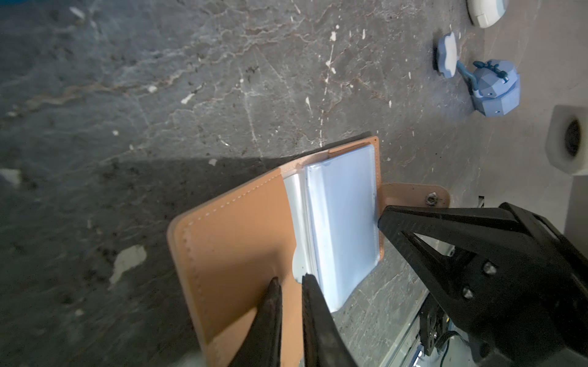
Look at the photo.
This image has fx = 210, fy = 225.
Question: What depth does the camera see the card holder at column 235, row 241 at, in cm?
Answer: approximately 8.1 cm

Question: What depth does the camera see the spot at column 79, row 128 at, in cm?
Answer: approximately 6.5 cm

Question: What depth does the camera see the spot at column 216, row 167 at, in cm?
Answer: approximately 9.2 cm

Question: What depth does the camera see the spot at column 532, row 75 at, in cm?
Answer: approximately 42.0 cm

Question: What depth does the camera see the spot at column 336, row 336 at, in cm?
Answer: approximately 6.5 cm

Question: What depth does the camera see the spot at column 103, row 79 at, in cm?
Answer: approximately 6.7 cm

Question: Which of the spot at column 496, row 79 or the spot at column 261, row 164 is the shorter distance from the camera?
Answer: the spot at column 261, row 164

